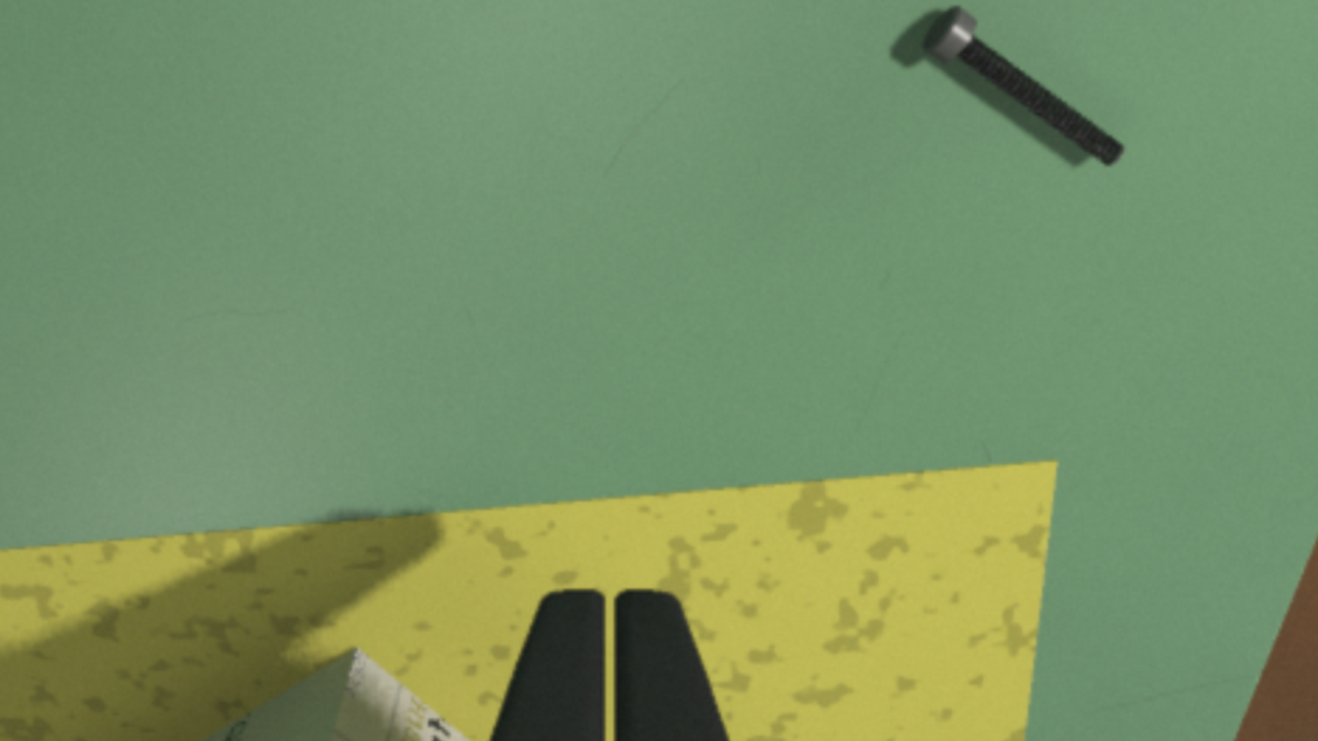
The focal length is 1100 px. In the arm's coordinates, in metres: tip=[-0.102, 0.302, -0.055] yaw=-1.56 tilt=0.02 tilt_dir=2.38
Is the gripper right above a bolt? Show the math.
Bolt: pixel (1015, 83)
Where the gripper would land: (613, 409)
Error right in the image ≈ 0.045 m
Error up in the image ≈ 0.047 m
Image right, in the arm's axes = (cos(yaw), sin(yaw)) = (cos(-1.56), sin(-1.56)) = (0.011, -1.000)
Image up, in the arm's axes = (-sin(yaw), cos(yaw)) = (1.000, 0.011)
Move = error right * image right + error up * image up = 0.045 * (0.011, -1.000) + 0.047 * (1.000, 0.011) = (0.047, -0.044) m
New position = tip + move = (-0.102, 0.302) + (0.047, -0.044) = (-0.055, 0.258) m
Length of the move = sqrt(0.047^2 + (-0.044)^2) = 0.064 m
Lined up (within 0.02 m)? 0.064 >= 0.02, so no
